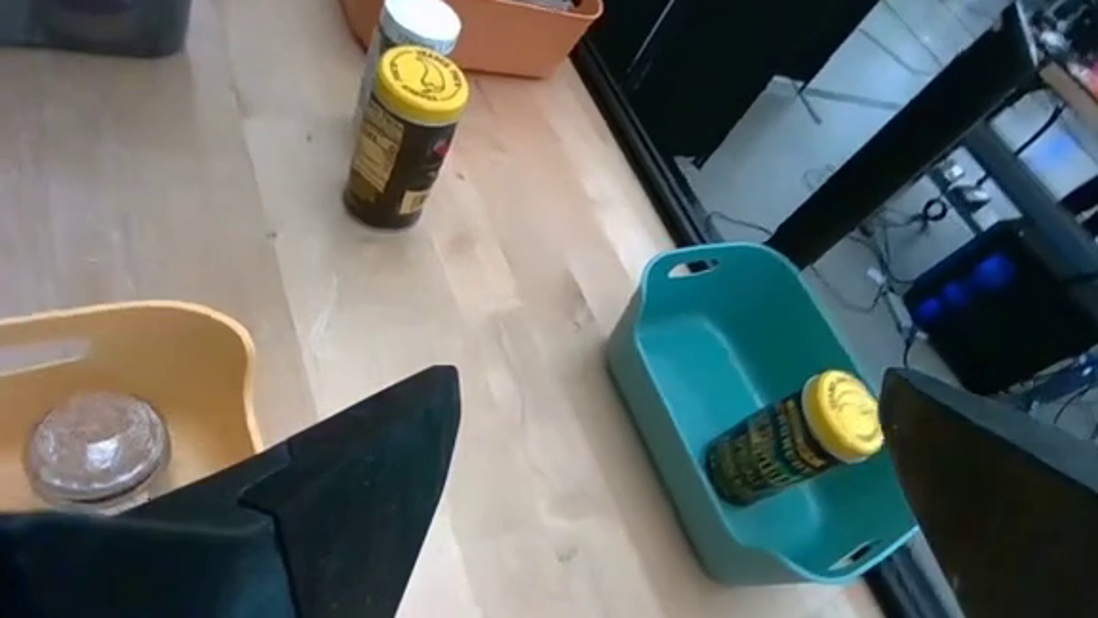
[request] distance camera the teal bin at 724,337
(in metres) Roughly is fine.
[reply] 0.47
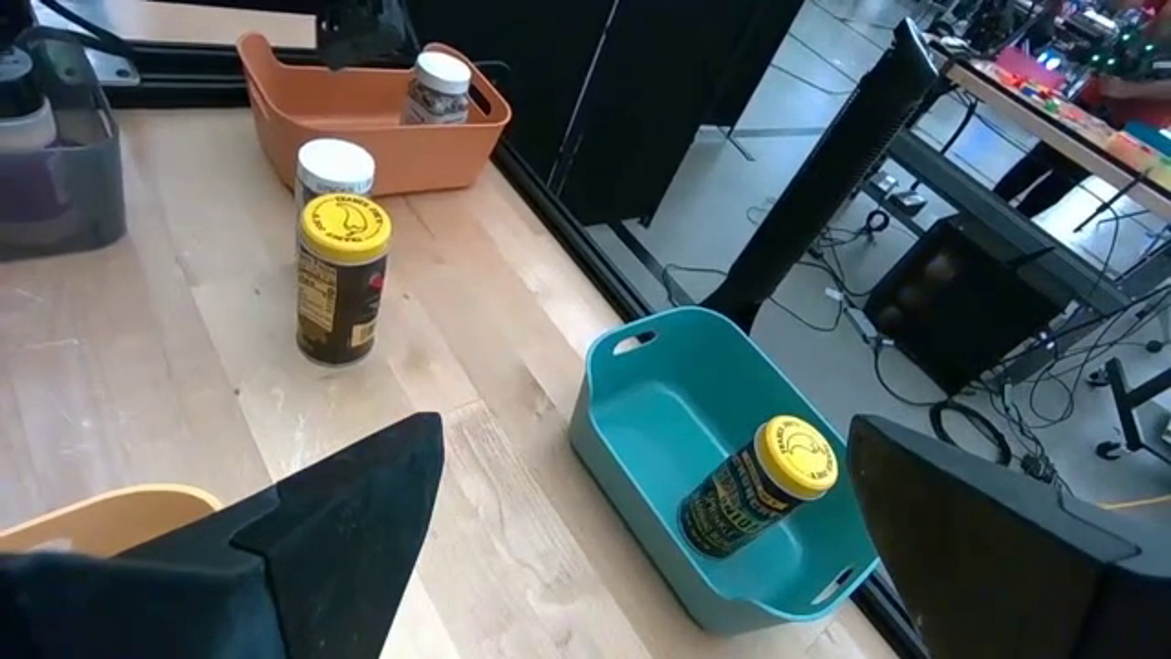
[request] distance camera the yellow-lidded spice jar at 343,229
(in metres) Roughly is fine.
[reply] 0.33
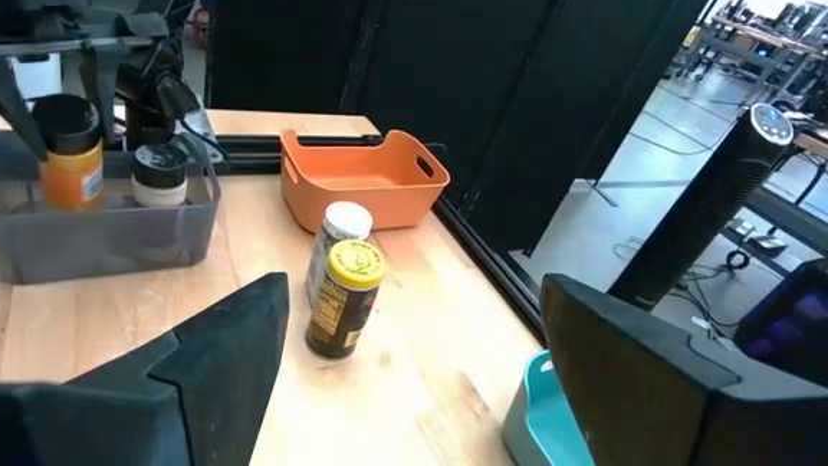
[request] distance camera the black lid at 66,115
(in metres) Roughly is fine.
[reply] 0.36
